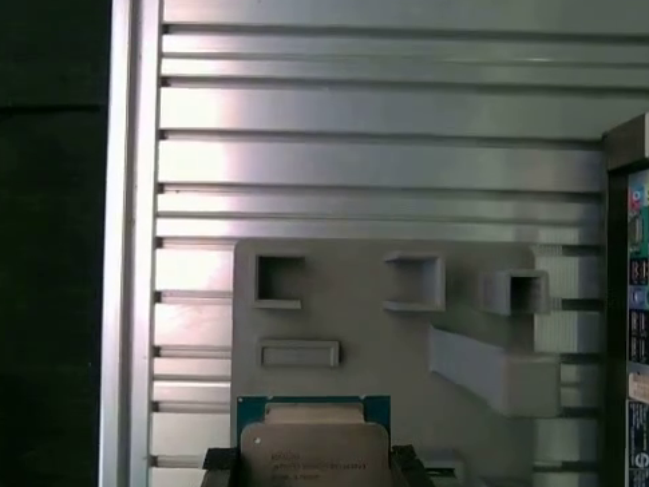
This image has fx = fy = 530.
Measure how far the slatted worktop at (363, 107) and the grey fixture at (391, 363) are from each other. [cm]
18.8 cm
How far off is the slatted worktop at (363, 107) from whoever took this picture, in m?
0.401 m
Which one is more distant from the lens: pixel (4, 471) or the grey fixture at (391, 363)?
pixel (4, 471)
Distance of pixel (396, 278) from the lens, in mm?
388 mm
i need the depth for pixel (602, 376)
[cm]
39.3 cm
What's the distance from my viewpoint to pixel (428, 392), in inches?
15.2 in
